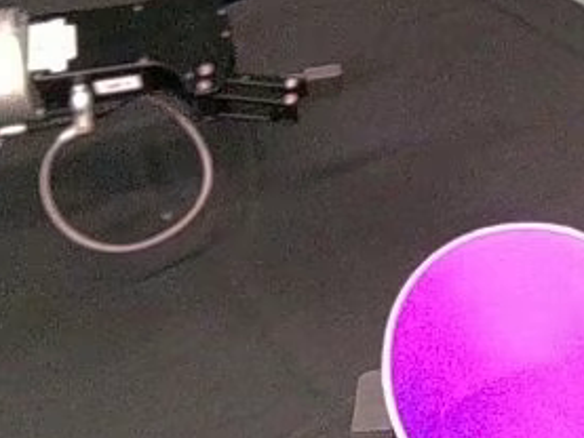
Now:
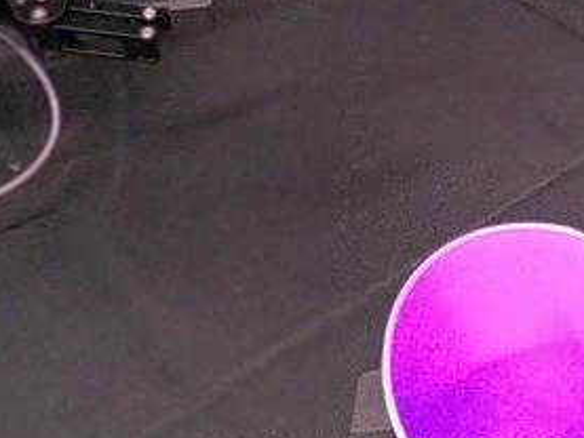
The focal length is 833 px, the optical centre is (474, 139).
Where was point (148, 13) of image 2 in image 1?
[290, 83]
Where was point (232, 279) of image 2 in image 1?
[357, 308]
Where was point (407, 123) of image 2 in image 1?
[500, 173]
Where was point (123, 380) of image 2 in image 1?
[271, 392]
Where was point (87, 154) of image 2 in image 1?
[225, 204]
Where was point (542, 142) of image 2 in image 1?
out of view
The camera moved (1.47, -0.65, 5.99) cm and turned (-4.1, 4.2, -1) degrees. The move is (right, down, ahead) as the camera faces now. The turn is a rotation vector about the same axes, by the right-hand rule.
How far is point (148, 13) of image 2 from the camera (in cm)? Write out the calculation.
In image 1: (290, 83)
Lens distortion: small
Without the rotation = (290, 83) rotated by (4.1, -4.2, 1) degrees = (225, 17)
Disparity in x = 225 - 148 = 77 px
Pixels from centre = 225 - 474 = -249 px
Depth = (focal length × move right - pixels from centre × move ahead) / disparity = (833 × 1.47 - (-249) × 5.99) / 77 = (1224.51 - (-1491.51)) / 77 = 2716.02 / 77 = 35.3 cm
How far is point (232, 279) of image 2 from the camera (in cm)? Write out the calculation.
In image 1: (357, 308)
Lens distortion: small
Without the rotation = (357, 308) rotated by (4.1, -4.2, 1) degrees = (293, 246)
Disparity in x = 293 - 232 = 61 px
Pixels from centre = 293 - 474 = -181 px
Depth = (focal length × move right - pixels from centre × move ahead) / disparity = (833 × 1.47 - (-181) × 5.99) / 61 = (1224.51 - (-1084.19)) / 61 = 2308.7 / 61 = 37.8 cm
